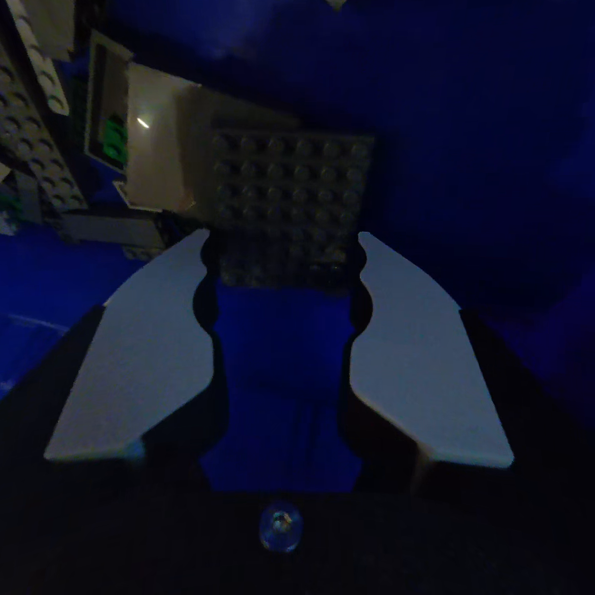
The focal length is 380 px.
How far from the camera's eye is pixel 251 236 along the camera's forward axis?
0.429 ft

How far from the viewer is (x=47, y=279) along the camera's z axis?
0.17 m

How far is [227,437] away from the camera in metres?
0.14

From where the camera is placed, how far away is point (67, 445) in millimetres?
63

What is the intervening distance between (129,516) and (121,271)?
143 millimetres

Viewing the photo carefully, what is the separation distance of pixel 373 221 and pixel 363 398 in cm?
8.4

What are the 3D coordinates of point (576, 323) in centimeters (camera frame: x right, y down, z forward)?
(9.9, 0.8, 14.0)

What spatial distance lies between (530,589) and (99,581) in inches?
1.96

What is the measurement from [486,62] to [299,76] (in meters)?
0.05

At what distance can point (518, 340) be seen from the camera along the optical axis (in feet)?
0.54

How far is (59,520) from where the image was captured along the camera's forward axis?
55 mm

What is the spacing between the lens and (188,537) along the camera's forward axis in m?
0.05

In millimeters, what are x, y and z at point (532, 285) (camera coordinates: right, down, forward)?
(88, -6, 147)

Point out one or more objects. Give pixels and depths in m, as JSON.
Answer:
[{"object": "blue bin", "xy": [522, 152], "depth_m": 0.109}, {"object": "dark plate", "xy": [288, 201], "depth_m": 0.122}, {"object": "smooth grey tile", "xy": [160, 147], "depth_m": 0.115}]

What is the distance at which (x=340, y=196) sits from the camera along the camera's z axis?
0.395ft
